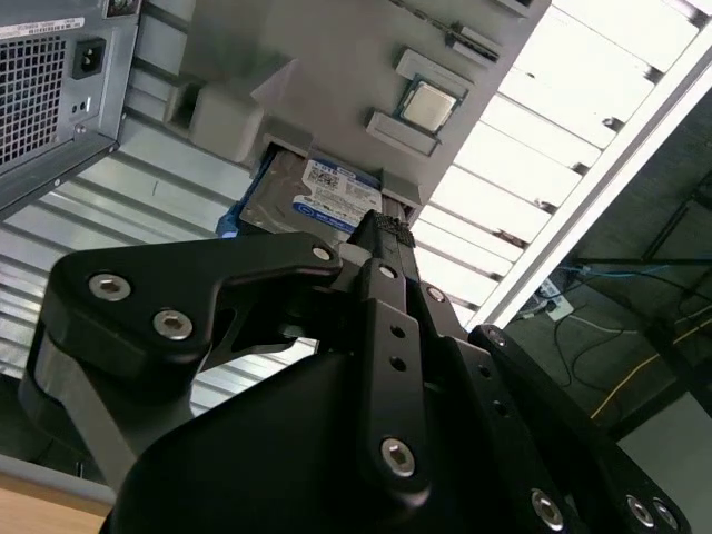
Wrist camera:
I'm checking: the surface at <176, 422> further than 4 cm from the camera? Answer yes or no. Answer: yes
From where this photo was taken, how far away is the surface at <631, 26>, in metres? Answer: 0.304
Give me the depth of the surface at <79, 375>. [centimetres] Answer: 6.9
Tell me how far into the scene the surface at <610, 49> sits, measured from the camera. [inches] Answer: 12.3
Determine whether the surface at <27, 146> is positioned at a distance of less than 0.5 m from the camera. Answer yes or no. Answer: yes
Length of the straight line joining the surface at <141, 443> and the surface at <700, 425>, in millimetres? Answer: 1935
